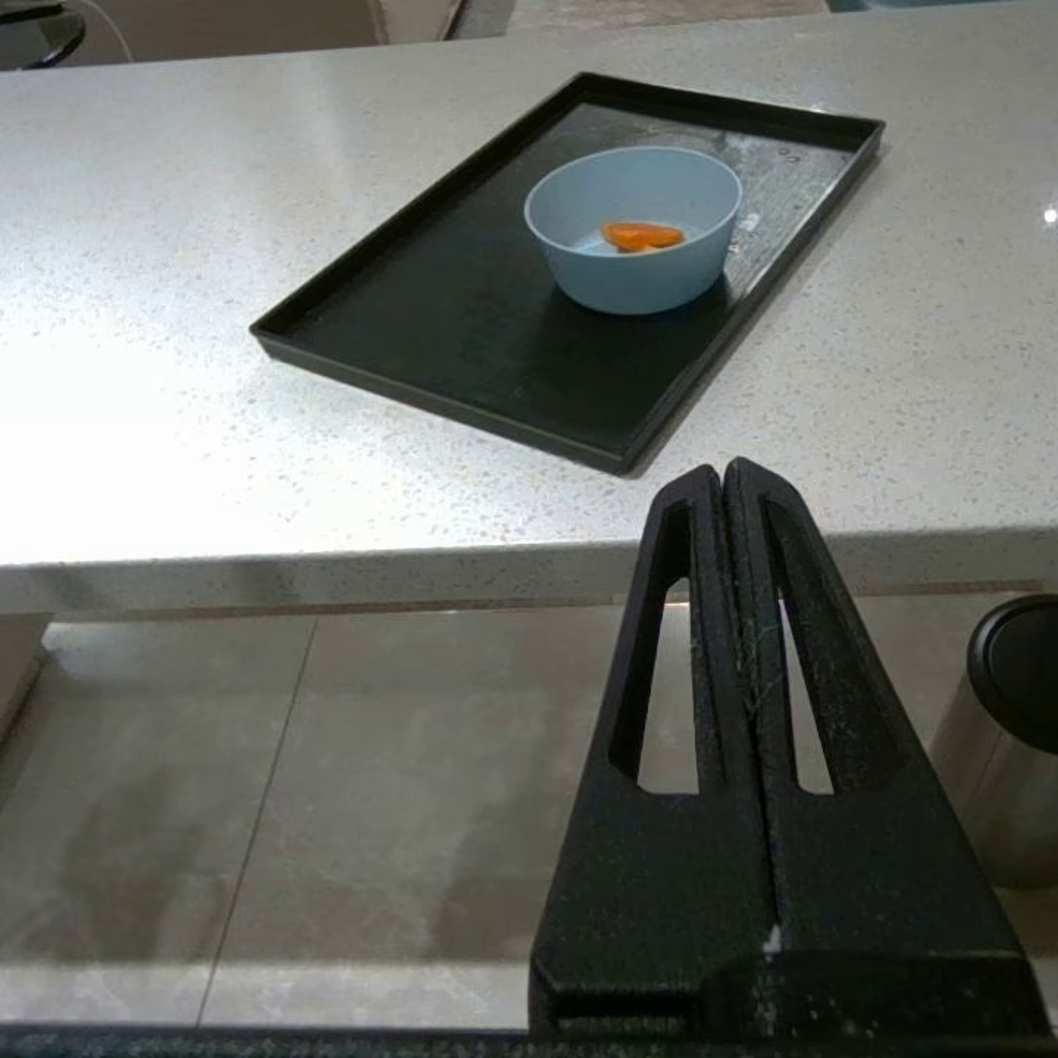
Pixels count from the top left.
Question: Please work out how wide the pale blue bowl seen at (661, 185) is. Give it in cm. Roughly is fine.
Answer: It measures about 12cm.

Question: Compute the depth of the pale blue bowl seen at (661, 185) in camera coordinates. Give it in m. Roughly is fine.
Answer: Looks like 0.57m.

